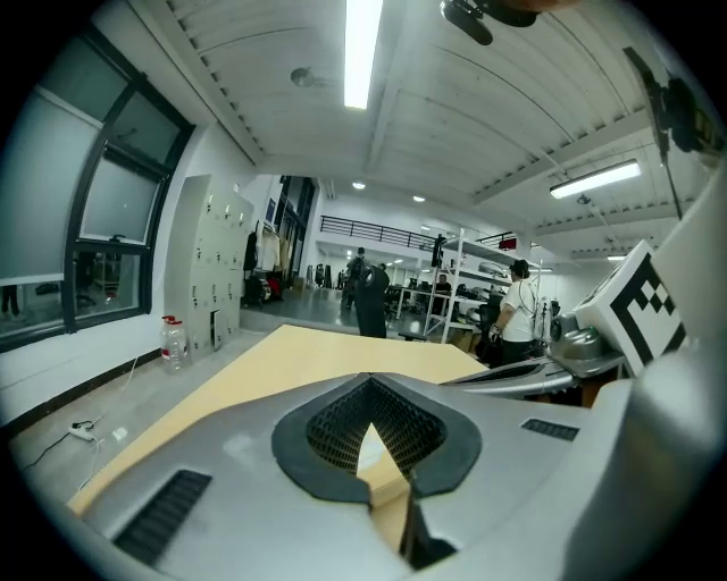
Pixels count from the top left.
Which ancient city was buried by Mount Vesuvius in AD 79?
Pompeii was buried by the eruption of Mount Vesuvius in AD 79.
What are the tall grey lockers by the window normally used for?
Storing personal belongings
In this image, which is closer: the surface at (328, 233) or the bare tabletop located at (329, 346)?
The bare tabletop located at (329, 346)
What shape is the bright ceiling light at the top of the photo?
It is a long, narrow rectangle.
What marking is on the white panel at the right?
A black, blocky square marker pattern
